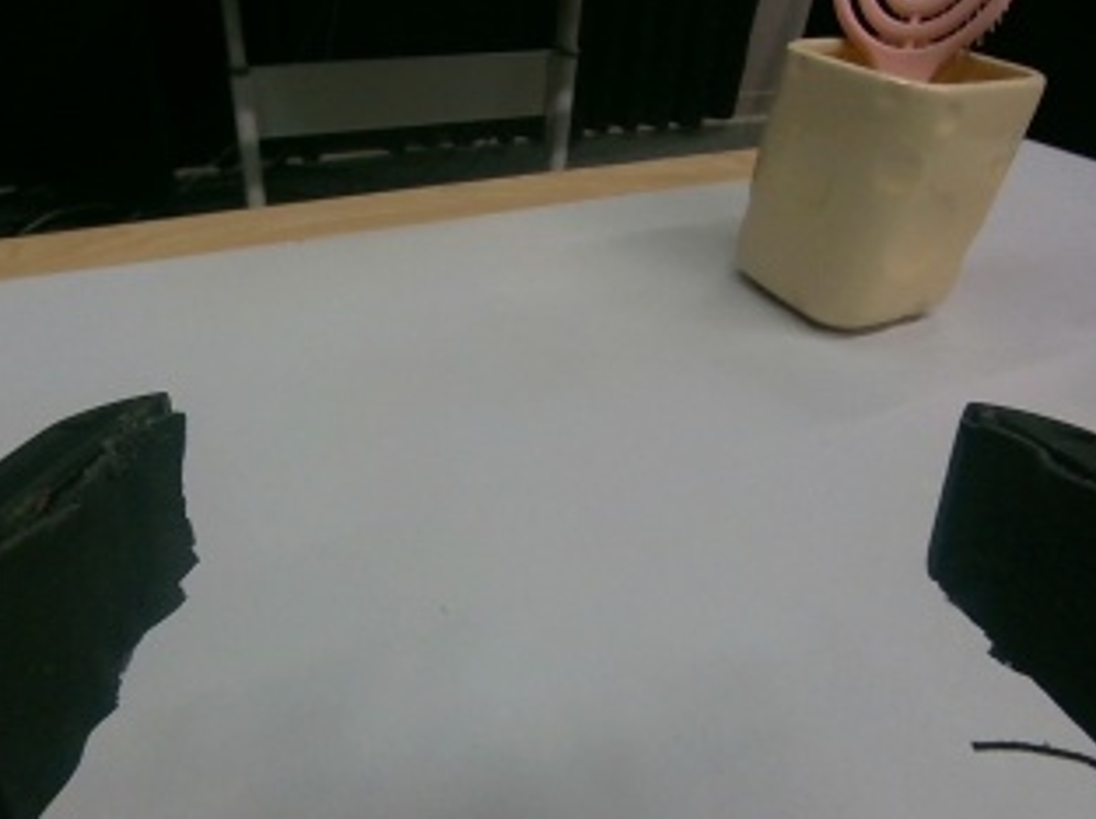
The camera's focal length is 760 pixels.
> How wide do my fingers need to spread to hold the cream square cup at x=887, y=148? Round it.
Approx. 10 cm.
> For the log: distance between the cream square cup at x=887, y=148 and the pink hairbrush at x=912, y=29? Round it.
Approx. 6 cm.
